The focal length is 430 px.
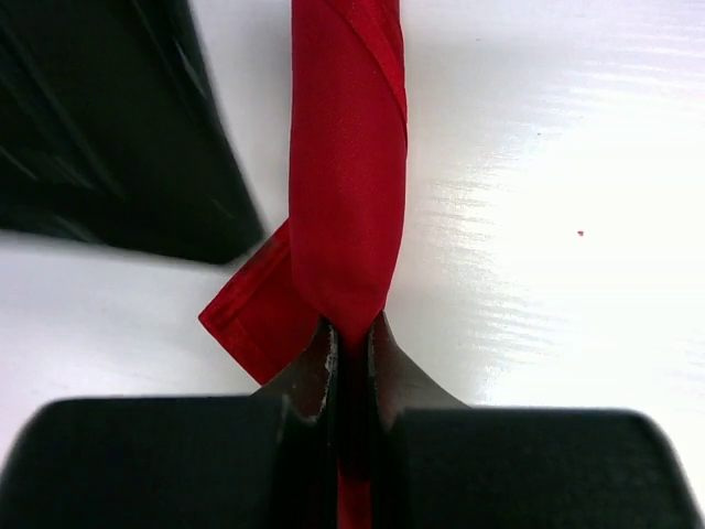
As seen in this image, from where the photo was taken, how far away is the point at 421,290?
15.6cm

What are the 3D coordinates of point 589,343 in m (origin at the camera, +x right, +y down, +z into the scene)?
(0.079, 0.026, 0.146)

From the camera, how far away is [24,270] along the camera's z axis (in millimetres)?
187

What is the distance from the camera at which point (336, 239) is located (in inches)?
5.08

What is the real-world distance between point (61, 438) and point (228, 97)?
0.163 metres

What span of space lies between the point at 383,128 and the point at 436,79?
4.0 cm

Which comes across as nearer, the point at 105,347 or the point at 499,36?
the point at 499,36

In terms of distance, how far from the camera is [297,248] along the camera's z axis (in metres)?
0.132

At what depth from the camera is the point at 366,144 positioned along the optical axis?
5.12 inches

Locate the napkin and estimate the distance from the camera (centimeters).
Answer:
(347, 165), 12.8 centimeters

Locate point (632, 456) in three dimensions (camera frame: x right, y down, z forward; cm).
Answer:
(2.0, 1.4, 3.2)

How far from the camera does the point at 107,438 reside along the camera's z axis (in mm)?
33

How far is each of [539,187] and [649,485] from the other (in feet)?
0.441

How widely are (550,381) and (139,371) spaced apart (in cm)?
15.8

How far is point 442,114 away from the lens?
0.157 meters

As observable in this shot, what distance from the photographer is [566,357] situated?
14.7cm

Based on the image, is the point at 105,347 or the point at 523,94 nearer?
the point at 523,94

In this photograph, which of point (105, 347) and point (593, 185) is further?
point (105, 347)
